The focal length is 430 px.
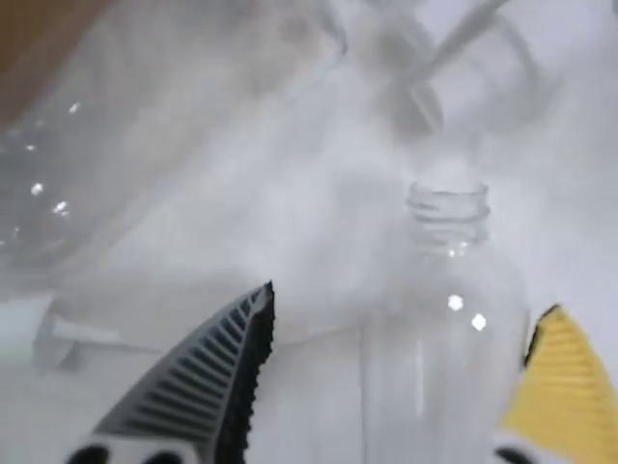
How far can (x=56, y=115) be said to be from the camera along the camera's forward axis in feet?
0.426

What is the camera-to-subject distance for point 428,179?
133mm

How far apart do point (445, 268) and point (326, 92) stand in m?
0.064

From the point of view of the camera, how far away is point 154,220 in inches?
5.44

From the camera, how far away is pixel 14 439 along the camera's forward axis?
159 mm

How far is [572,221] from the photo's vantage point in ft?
0.449

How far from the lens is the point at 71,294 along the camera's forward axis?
14.5cm

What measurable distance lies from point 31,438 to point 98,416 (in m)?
0.028

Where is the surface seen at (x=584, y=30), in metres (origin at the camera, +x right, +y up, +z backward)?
(0.076, 0.056, -0.120)

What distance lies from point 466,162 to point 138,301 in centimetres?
11.4

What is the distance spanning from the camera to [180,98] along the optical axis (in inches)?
5.03

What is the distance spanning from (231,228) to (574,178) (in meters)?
0.106

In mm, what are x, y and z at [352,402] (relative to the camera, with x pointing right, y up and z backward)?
(15, -59, -153)

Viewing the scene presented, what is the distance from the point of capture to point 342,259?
0.461ft
